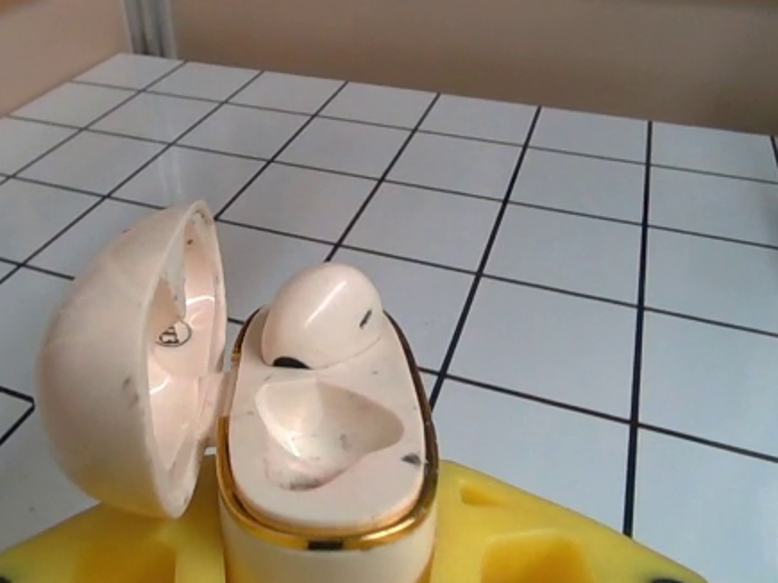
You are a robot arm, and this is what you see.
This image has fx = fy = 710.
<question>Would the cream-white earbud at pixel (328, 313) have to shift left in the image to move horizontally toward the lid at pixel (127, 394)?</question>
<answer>yes</answer>
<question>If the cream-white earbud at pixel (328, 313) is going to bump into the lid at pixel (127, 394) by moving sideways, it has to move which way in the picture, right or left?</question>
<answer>left</answer>
